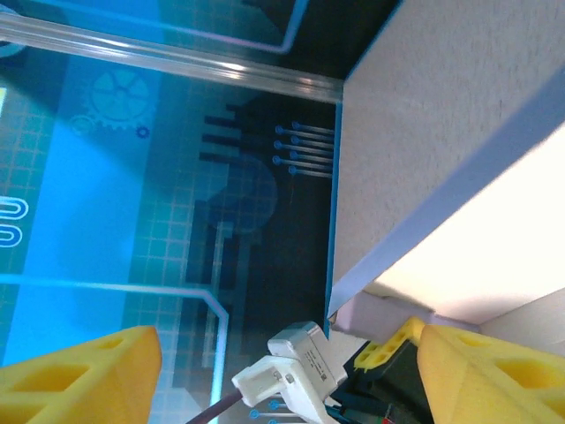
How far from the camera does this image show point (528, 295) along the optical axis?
0.27 metres

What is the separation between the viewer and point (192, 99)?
0.78 meters

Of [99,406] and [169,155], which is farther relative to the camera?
[169,155]

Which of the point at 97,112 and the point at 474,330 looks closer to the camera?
the point at 474,330

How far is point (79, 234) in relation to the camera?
681 millimetres

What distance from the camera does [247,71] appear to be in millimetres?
797

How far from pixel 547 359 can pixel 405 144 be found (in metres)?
0.45

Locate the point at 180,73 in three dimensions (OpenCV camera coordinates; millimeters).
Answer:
(-234, -321, 777)

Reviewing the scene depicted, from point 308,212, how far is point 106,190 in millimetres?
433

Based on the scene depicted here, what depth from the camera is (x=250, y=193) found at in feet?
2.53

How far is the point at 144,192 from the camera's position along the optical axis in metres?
0.72

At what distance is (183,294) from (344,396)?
0.54 meters

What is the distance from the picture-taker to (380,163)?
0.55 m

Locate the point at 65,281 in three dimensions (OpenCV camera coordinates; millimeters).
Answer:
(-421, 127, 662)

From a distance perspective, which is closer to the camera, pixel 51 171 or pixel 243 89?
pixel 51 171

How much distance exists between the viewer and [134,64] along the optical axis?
757 millimetres

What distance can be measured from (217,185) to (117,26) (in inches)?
14.97
